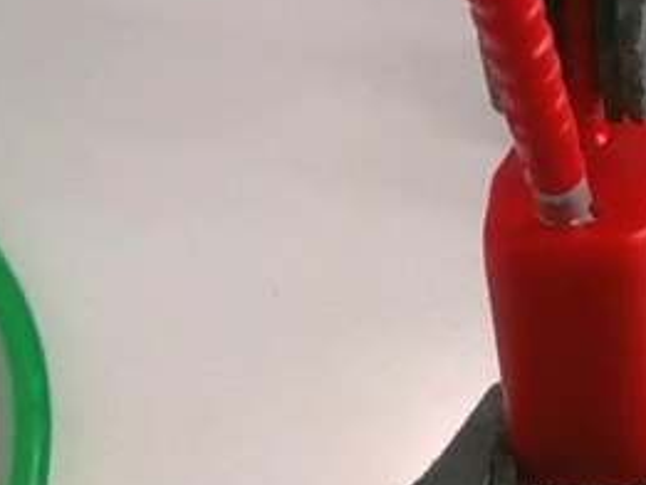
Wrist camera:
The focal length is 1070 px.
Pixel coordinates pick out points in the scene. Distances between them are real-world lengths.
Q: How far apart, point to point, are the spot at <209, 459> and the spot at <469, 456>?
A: Approx. 30.7 centimeters
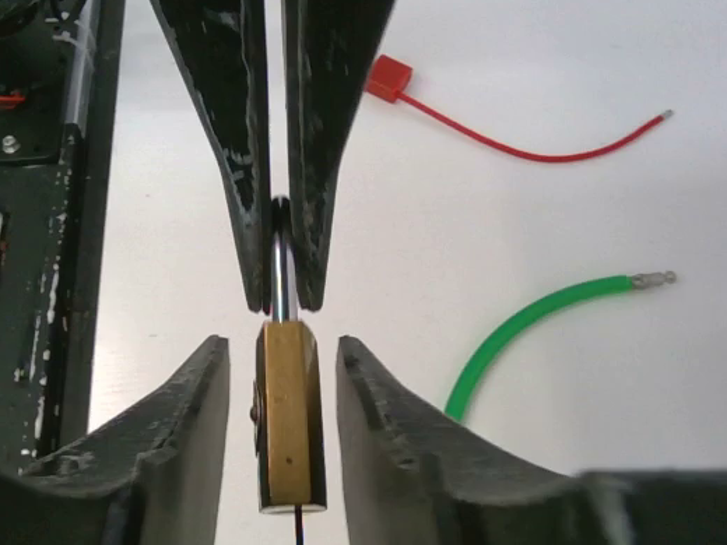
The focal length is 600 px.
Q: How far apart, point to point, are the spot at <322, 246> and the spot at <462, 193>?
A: Approx. 37.6 centimeters
